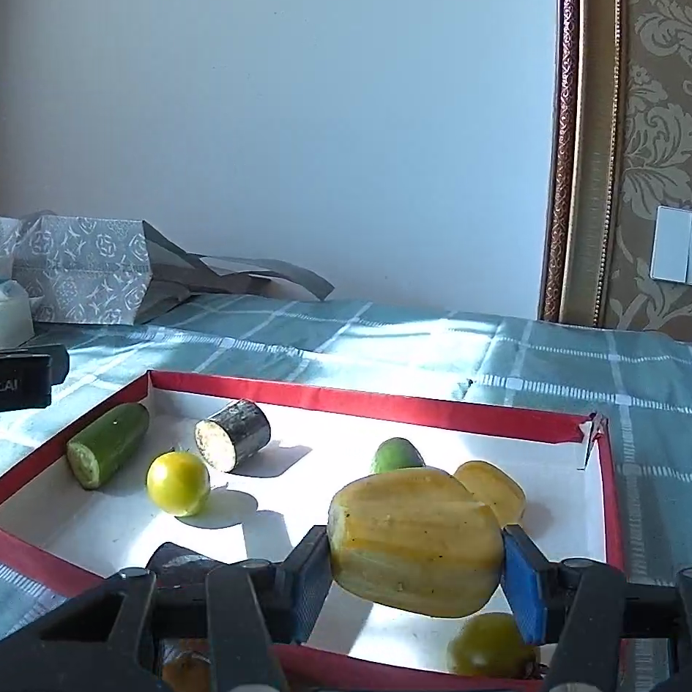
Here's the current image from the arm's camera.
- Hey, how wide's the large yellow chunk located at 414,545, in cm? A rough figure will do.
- ~4 centimeters
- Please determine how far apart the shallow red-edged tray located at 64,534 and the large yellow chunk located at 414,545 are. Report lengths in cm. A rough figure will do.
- ~23 centimeters
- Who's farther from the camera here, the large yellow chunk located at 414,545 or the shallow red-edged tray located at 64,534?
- the shallow red-edged tray
